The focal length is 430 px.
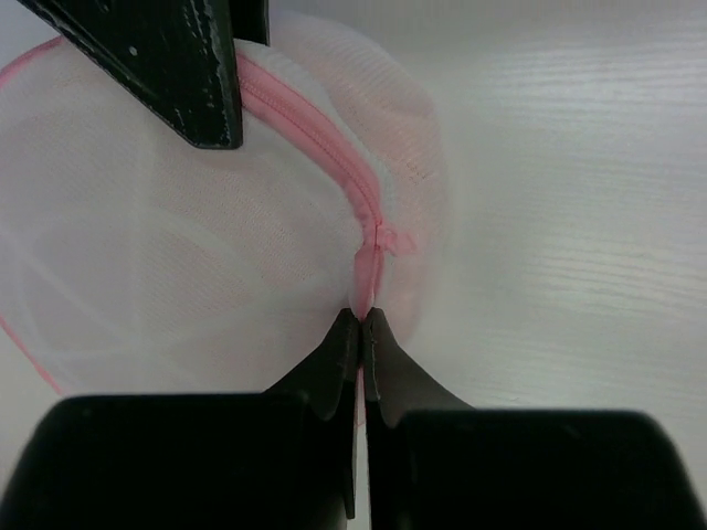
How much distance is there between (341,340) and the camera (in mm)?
111

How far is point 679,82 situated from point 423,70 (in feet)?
0.380

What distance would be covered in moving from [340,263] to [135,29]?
0.102 metres

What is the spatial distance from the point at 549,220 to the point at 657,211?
0.047 m

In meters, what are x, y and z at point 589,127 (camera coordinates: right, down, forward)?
(0.109, -0.065, 0.202)

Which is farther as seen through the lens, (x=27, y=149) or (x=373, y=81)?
(x=373, y=81)

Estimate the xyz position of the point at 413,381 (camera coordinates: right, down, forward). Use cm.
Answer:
(1.1, 2.3, 8.5)

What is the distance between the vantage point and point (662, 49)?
0.191 metres

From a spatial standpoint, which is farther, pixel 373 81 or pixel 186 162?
pixel 373 81

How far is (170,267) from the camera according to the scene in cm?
18.3

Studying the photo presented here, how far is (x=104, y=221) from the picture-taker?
181 mm

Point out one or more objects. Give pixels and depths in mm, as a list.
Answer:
- pink zipper [320, 144]: 154 mm

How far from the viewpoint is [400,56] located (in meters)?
0.225

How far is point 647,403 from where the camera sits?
20.6cm

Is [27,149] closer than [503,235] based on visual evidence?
Yes

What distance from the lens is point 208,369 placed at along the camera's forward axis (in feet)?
0.647

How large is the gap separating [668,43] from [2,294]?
32.2 centimetres

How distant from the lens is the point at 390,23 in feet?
0.739
